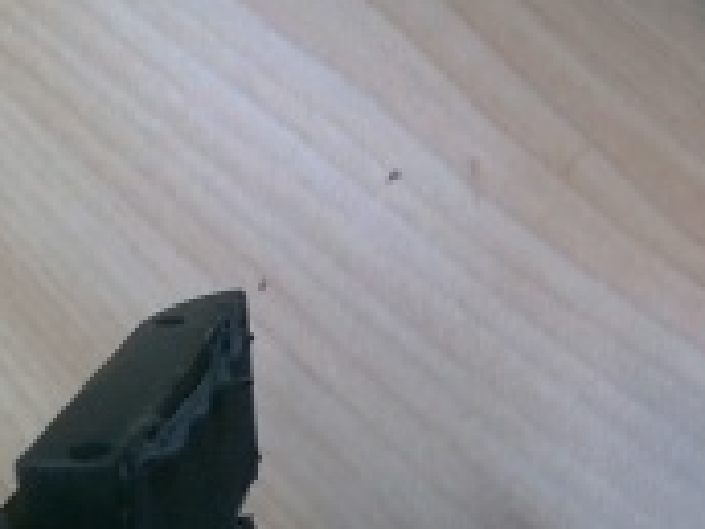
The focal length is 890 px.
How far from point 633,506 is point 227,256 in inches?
2.92

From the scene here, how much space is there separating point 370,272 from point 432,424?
2.7 cm

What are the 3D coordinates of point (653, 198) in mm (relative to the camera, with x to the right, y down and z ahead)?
(55, -12, 159)

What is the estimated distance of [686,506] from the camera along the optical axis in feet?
0.434

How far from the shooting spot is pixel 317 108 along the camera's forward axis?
6.30 inches

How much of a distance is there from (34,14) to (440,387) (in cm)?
9.6

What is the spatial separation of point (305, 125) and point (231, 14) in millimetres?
27

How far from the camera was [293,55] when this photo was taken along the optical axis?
0.165 meters

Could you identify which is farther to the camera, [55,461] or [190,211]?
[190,211]

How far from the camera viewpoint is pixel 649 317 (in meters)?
0.147

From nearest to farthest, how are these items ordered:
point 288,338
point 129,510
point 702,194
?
point 129,510 → point 288,338 → point 702,194

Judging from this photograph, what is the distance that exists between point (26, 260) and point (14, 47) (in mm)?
41

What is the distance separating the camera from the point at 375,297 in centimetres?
14.4

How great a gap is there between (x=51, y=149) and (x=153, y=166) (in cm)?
1.6

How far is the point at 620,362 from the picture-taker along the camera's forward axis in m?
0.143

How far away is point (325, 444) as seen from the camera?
13.2 cm

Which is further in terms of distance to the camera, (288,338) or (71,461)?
(288,338)

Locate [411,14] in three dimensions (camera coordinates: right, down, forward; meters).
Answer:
(0.012, -0.048, 0.173)

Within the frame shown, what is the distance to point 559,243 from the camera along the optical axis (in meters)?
0.152

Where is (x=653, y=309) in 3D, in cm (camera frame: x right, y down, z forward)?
(5.2, 0.8, 14.8)

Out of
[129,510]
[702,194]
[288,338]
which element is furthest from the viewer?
[702,194]

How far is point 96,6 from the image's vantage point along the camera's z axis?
0.542ft
